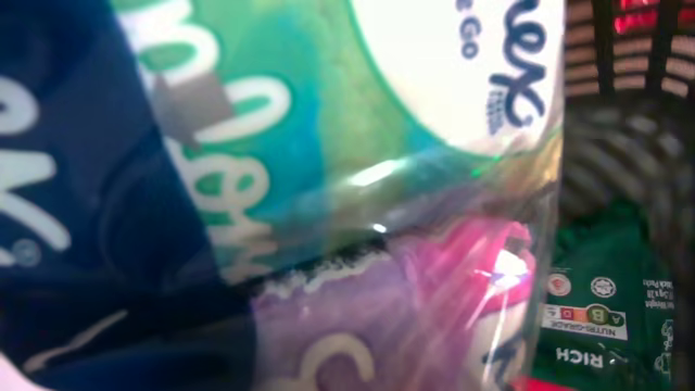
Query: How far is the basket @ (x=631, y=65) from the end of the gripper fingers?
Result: 29.7 cm, roughly.
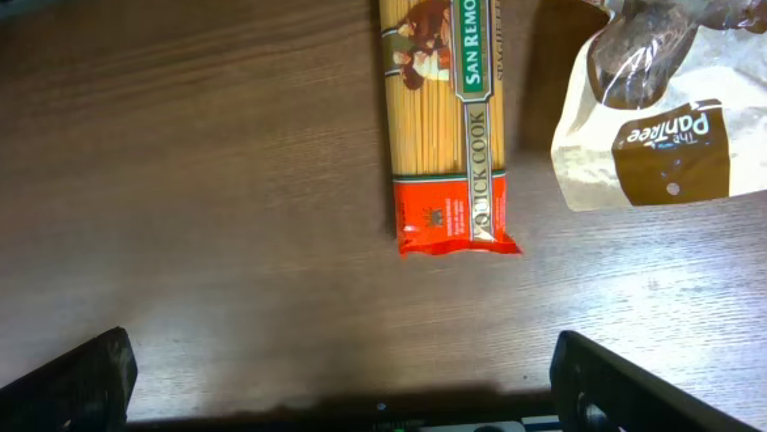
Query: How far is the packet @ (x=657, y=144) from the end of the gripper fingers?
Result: 29.2 cm, roughly.
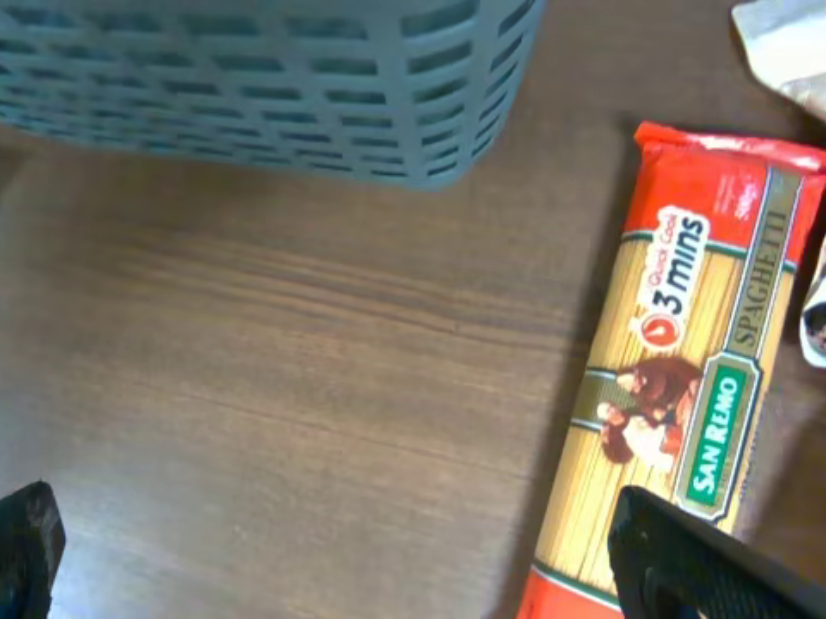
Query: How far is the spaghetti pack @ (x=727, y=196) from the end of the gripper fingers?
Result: 29.1 cm, roughly.
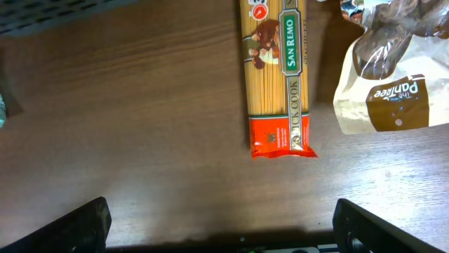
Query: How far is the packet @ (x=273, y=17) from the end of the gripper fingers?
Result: 26.1 cm, roughly.
